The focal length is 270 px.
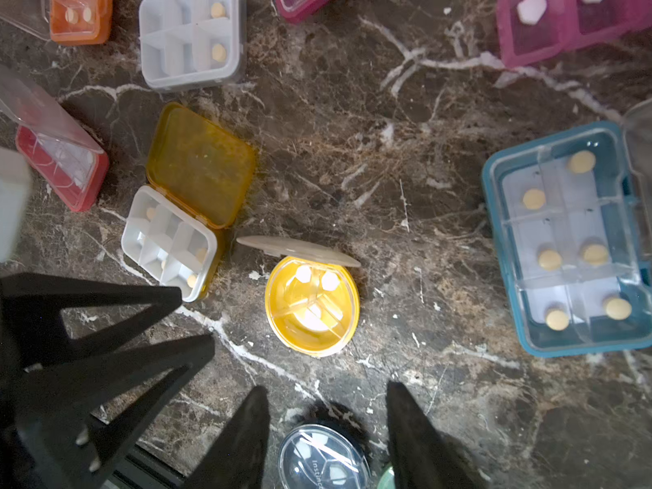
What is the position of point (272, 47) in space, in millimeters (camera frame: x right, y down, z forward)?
(-41, -141, 210)

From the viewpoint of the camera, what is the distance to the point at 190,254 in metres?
0.25

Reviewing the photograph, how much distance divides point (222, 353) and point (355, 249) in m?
0.16

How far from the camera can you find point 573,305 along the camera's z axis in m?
0.16

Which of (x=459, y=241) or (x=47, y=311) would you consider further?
(x=459, y=241)

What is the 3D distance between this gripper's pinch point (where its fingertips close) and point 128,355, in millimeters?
97

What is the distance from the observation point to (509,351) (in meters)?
0.18

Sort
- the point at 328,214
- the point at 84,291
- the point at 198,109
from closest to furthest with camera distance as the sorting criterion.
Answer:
1. the point at 84,291
2. the point at 328,214
3. the point at 198,109

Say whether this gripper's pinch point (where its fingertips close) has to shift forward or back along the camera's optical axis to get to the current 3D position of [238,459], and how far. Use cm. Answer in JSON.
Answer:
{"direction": "back", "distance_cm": 3.0}

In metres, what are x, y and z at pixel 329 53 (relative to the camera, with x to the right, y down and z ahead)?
(0.003, -0.128, 0.197)

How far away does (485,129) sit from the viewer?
0.565ft

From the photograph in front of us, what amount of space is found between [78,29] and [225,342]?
1.003 ft

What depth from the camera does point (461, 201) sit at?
180 millimetres

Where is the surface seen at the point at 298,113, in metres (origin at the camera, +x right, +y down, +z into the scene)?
(-0.021, -0.093, 0.208)

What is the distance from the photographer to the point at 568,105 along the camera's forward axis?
0.16 metres

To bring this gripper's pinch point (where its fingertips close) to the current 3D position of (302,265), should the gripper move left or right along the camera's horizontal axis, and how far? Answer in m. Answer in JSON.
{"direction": "left", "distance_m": 0.019}

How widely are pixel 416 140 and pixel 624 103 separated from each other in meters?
0.11

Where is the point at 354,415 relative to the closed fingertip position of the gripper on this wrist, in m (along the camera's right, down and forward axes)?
(0.022, 0.077, 0.124)

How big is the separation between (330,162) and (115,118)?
0.739 feet

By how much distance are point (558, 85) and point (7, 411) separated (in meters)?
0.30

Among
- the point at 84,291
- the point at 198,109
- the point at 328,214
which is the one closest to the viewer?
the point at 84,291

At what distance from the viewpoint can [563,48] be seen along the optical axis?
14.2 cm

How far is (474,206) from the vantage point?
0.18 meters

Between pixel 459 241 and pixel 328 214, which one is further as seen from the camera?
pixel 328 214

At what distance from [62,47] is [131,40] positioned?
9.4 cm

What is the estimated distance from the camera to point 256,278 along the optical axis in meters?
0.24
